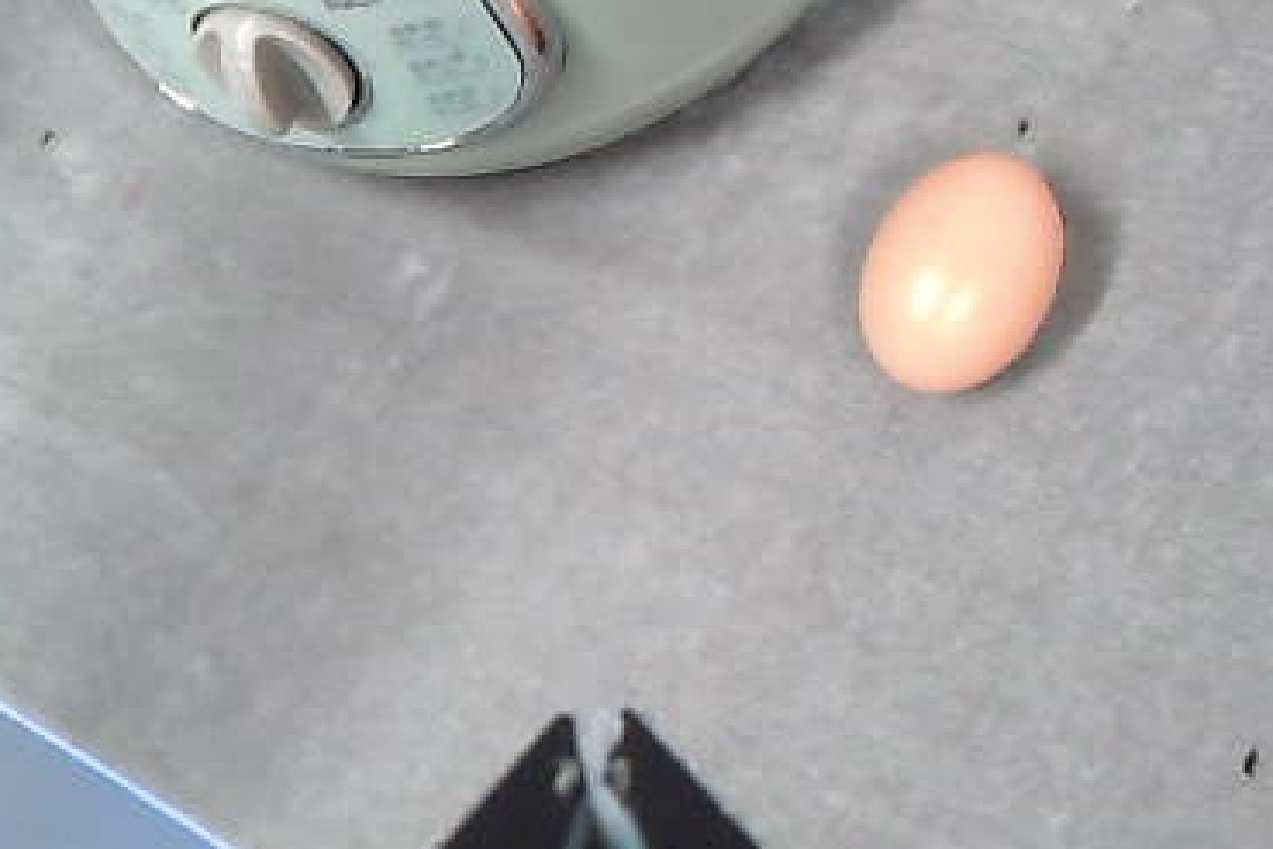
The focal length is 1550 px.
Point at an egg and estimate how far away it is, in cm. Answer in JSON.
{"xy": [964, 253], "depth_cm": 35.2}
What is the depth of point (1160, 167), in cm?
38.4
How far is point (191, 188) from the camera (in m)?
0.473
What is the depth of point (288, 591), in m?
0.414
